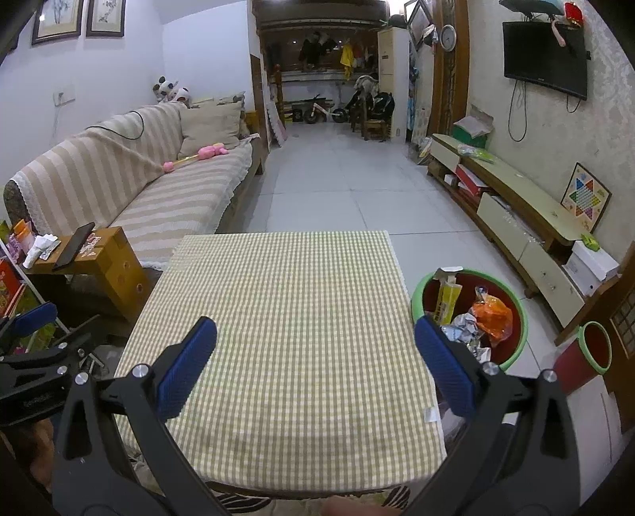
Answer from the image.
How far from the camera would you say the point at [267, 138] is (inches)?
100.0 in
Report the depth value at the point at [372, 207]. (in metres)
1.580 m
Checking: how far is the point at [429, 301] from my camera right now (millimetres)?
460 mm
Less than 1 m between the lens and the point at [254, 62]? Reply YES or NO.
NO
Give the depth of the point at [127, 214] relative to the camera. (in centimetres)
88.6 cm
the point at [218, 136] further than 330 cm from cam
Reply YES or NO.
NO
